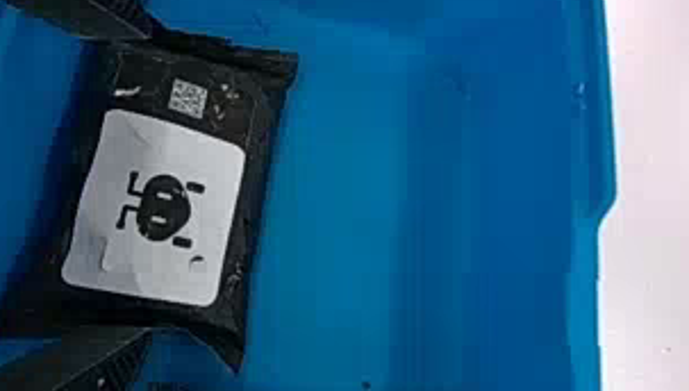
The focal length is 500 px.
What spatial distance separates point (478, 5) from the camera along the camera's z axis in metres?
0.245

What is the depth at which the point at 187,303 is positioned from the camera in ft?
0.610

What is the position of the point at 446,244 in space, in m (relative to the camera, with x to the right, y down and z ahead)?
(0.052, 0.025, 0.253)

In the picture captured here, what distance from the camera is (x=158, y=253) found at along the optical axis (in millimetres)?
185

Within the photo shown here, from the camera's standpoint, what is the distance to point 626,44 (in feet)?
1.100

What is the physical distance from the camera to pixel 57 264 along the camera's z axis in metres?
0.176

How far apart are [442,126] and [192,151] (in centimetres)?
13.5

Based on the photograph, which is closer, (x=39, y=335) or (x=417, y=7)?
(x=39, y=335)

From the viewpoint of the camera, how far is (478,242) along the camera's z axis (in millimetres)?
247

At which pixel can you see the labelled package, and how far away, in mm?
[155, 205], 189 mm

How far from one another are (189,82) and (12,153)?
0.232ft

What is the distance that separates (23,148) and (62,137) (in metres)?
0.025

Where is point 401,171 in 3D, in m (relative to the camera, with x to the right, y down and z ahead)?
(0.029, -0.012, 0.254)

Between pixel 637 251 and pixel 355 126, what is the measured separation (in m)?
0.186

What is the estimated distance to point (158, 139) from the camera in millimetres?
194

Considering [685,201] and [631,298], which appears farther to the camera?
[685,201]

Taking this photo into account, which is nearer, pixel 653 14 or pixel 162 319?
pixel 162 319

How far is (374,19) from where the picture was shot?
0.852ft
